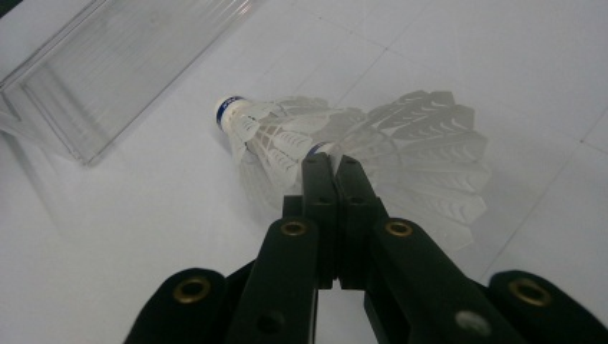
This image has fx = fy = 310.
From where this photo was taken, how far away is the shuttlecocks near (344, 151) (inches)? The camera is 4.8 inches from the shuttlecocks near (344, 151).
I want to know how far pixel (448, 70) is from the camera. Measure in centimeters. Its depth is about 19.0 centimeters.
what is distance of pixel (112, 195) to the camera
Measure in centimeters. Depth: 21.7 centimeters.
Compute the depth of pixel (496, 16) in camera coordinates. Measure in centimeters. Close to 19.7 centimeters.
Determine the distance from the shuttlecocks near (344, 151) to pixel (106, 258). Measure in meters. About 0.174 meters apart.
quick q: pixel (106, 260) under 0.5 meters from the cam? yes
